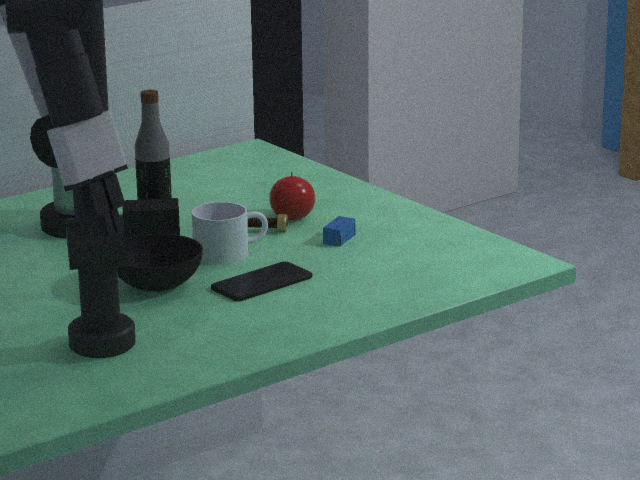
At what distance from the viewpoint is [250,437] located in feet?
12.004

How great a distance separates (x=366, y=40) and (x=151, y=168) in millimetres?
1787

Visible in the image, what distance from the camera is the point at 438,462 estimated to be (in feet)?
11.624

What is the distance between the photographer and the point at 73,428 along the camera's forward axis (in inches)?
88.12

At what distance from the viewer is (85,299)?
2.434 metres

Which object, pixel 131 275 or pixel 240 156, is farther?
pixel 240 156

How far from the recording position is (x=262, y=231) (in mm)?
2825

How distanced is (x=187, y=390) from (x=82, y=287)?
229 mm

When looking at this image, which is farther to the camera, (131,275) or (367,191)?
(367,191)

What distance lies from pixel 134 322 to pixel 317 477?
40.72 inches

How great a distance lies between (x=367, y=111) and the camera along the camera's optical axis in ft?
15.339

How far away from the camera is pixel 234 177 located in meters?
3.190

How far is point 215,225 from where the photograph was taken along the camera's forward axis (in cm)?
275.3

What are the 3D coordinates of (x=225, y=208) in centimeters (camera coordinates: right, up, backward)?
(-15.8, 5.3, -283.5)

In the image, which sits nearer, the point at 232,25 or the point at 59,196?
the point at 59,196

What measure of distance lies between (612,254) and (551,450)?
116.6 centimetres

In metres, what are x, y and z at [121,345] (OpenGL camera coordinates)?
(-0.286, -0.152, -2.445)
